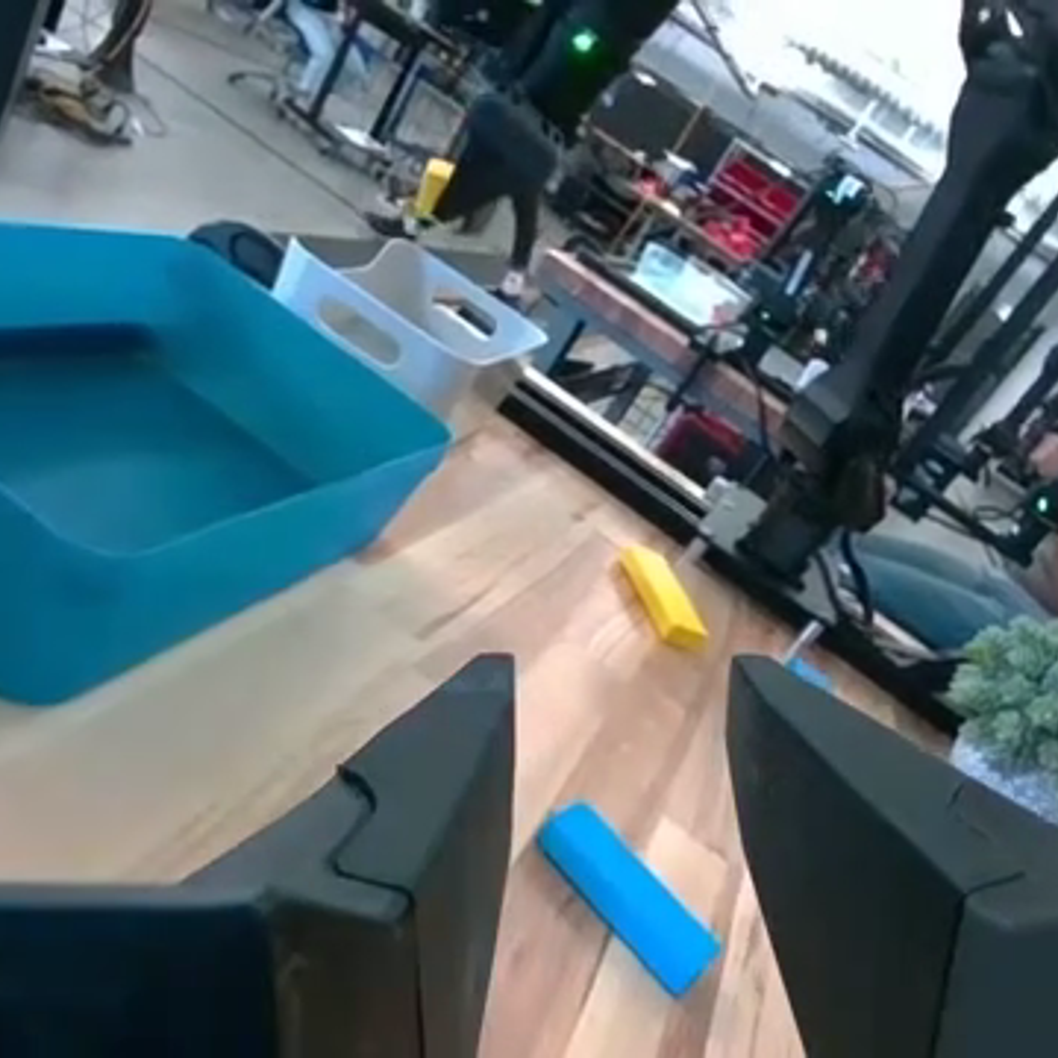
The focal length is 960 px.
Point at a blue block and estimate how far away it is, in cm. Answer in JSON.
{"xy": [656, 927], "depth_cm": 33.8}
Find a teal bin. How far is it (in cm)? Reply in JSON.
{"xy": [104, 454], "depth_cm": 41.1}
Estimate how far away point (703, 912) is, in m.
0.38
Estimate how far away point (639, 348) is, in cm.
176.5
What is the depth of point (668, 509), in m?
0.76
